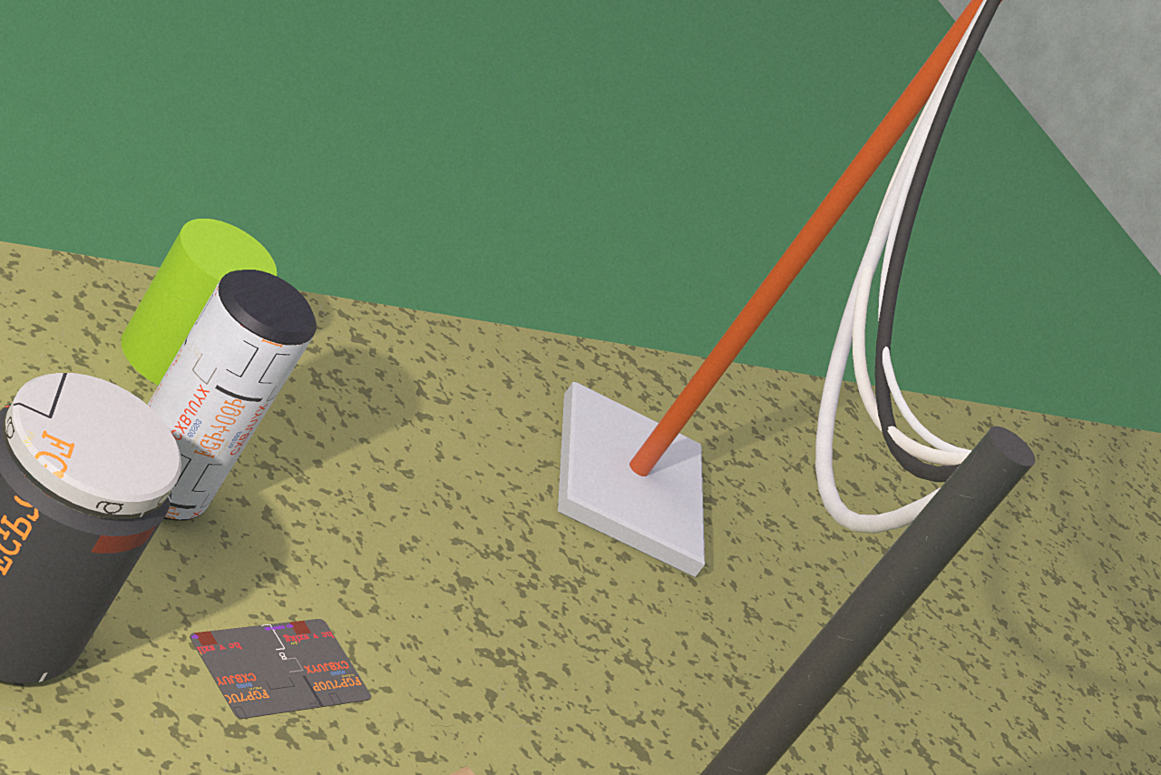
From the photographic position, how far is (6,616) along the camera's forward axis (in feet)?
3.418

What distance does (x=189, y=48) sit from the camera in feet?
9.551

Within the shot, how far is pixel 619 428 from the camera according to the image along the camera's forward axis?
148.7 cm

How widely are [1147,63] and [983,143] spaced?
0.334 metres

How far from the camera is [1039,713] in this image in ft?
5.017

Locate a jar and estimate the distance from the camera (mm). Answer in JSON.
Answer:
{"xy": [73, 513], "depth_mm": 1014}

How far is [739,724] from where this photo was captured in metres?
1.347

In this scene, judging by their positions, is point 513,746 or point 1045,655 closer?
point 513,746

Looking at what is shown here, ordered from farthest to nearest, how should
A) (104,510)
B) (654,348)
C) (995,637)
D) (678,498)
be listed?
(654,348) > (995,637) > (678,498) > (104,510)

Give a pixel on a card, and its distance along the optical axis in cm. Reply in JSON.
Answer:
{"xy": [279, 668], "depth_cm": 117.7}

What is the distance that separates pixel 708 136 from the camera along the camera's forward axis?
353.2 cm

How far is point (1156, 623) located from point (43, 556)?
0.946 metres

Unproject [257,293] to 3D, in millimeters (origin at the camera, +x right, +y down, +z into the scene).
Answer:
(-158, -46, 1163)

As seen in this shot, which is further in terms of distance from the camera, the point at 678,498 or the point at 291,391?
the point at 678,498

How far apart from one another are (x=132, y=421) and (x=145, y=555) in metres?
0.150

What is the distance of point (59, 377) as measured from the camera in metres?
1.051

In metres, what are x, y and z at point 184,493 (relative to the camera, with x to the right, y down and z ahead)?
(-0.200, 0.053, 1.202)

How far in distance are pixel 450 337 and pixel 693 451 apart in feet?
0.562

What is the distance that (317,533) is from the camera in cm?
127.4
